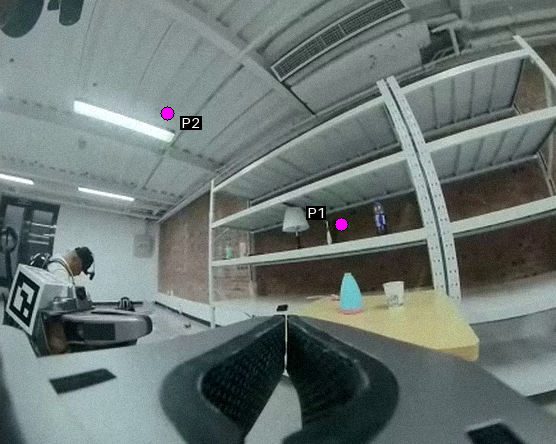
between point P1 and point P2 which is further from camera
point P2
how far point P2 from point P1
2.46 m
